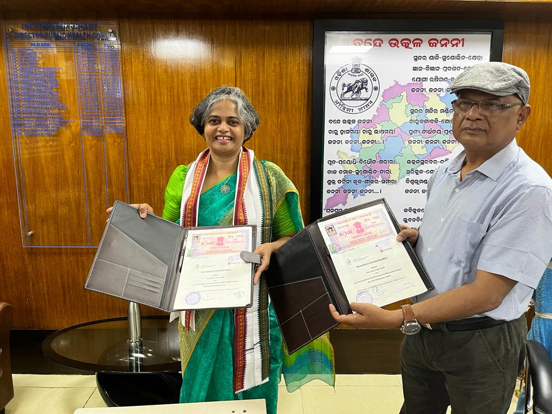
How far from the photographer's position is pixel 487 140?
110cm

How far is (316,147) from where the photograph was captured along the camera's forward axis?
8.14 ft

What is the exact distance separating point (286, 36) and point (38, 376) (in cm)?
282

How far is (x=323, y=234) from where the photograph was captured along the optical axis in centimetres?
133

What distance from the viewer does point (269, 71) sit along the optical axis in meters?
2.44

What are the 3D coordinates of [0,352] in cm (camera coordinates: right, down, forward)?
(-152, 81, 210)

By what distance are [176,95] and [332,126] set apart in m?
1.04

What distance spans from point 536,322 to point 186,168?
1.62 meters

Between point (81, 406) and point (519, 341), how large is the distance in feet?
7.60

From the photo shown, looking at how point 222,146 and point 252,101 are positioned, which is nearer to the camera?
point 222,146

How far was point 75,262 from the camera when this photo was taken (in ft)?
8.66

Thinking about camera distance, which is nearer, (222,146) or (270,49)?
(222,146)

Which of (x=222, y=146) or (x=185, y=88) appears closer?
(x=222, y=146)

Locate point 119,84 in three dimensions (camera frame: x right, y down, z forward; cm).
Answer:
(-101, -79, 245)

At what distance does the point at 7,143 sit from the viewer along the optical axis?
2520 millimetres

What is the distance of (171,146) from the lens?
8.24 ft

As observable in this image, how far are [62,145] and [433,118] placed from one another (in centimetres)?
244

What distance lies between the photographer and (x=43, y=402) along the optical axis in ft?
7.62

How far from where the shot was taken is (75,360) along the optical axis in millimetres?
1979

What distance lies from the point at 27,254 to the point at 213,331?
1.83 meters

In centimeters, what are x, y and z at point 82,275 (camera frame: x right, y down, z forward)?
(-135, 48, 265)
